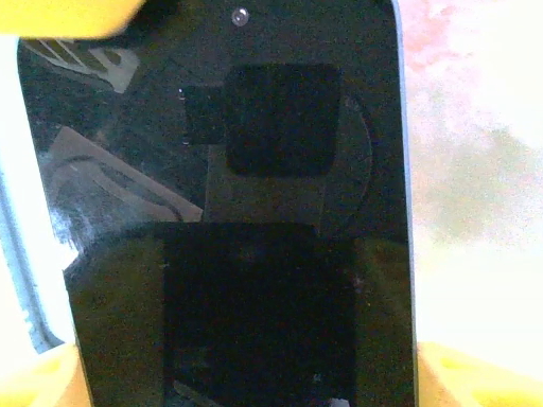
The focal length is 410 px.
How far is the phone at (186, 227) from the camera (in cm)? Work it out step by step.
Actual span ≈ 6.8 cm
Edges: (62, 245), (406, 196)
Apparent span = √((406 - 62)² + (245 - 196)²) = 347 px
Depth = focal length × actual span / apparent span = 410 × 6.8 / 347 = 8.0 cm
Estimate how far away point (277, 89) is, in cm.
7.4
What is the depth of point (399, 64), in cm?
7.3
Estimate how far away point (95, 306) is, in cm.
8.4
